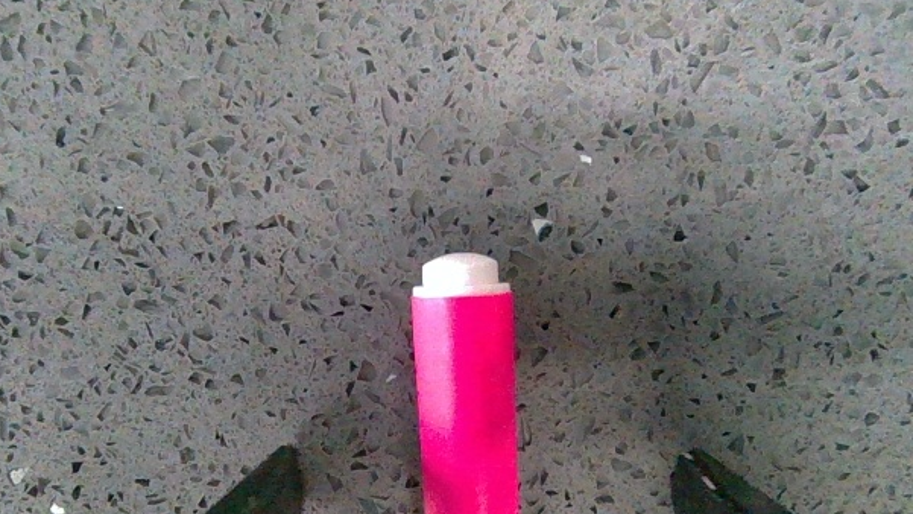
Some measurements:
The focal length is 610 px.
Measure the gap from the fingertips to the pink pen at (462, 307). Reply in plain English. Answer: From the fingertips, the distance to the pink pen at (462, 307) comes to 29 millimetres.
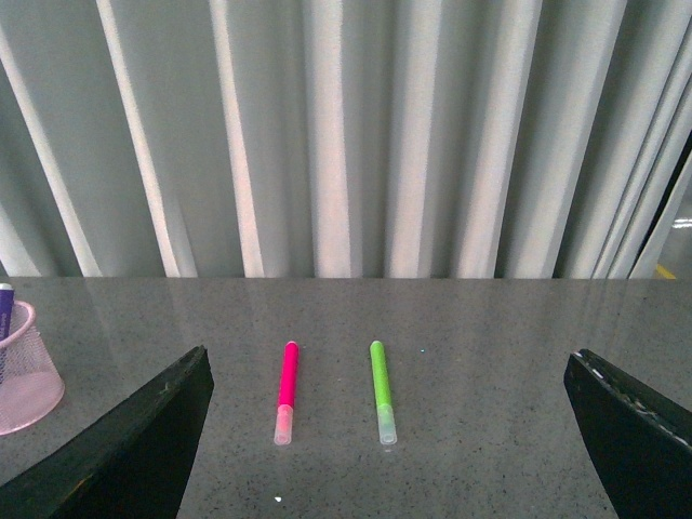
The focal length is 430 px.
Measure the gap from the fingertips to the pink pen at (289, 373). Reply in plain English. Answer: From the fingertips, the distance to the pink pen at (289, 373) comes to 383 millimetres.
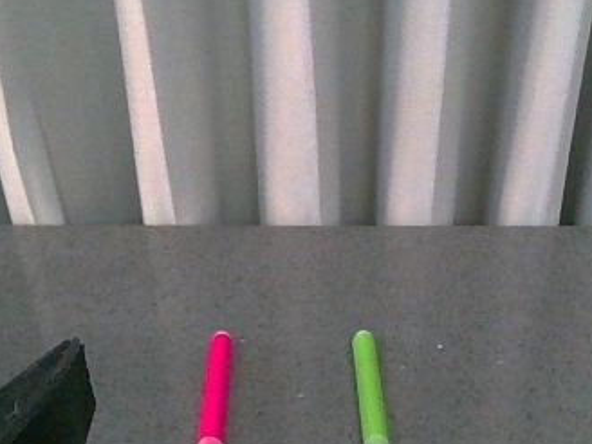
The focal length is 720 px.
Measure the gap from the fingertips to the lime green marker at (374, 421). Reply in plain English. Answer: From the fingertips, the distance to the lime green marker at (374, 421) comes to 357 millimetres.
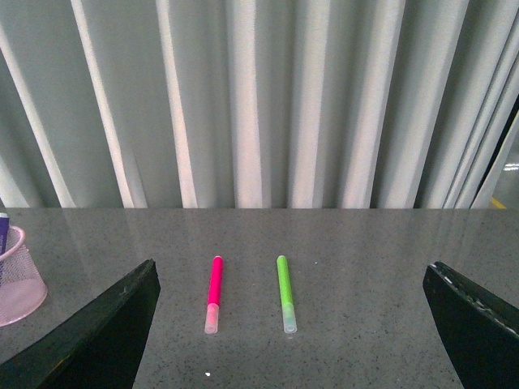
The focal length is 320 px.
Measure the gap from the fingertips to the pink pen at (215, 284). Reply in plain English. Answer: From the fingertips, the distance to the pink pen at (215, 284) comes to 378 millimetres.
